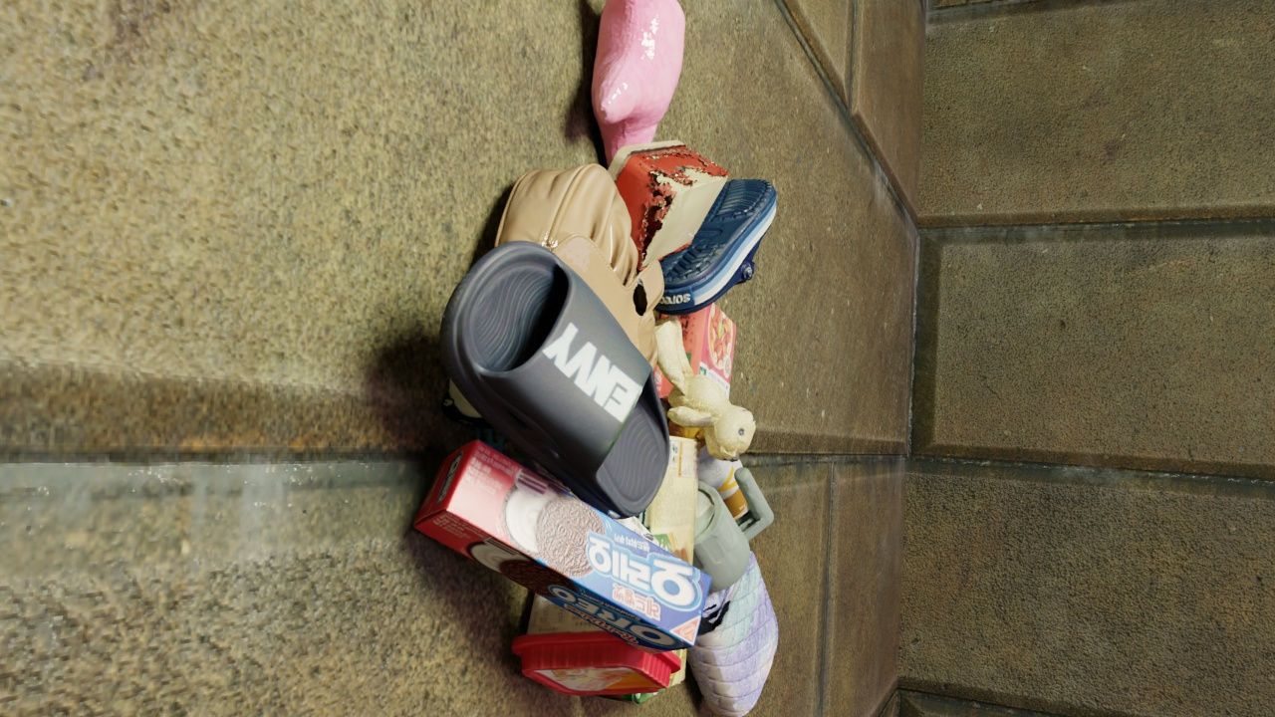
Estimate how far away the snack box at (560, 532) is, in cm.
62.6
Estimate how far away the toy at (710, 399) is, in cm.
89.7
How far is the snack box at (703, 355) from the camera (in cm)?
99.9
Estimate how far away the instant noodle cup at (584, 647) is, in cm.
74.1
